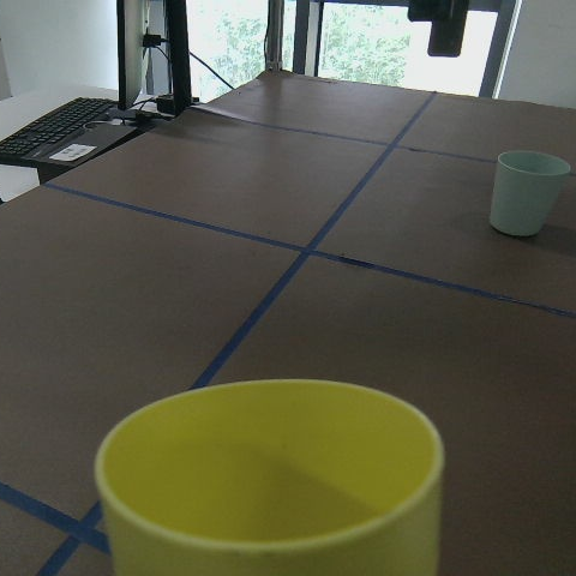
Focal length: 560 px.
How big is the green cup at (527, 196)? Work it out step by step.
Actual span ≈ 10.6 cm
Edges: (521, 235), (536, 152)
Span in the image = sqrt((536 - 521)^2 + (235 - 152)^2) = 84 px
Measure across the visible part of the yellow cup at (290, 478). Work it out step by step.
Actual span ≈ 7.3 cm
Edges: (96, 478), (441, 478)
Span in the image = 441 - 96 = 345 px
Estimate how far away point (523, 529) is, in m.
0.348
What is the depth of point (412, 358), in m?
0.483
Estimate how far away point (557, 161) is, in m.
0.653
